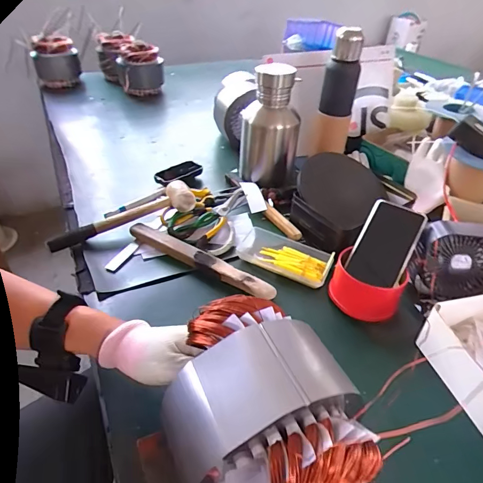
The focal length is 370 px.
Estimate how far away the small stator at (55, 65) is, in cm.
128.0
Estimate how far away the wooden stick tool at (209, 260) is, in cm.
60.1
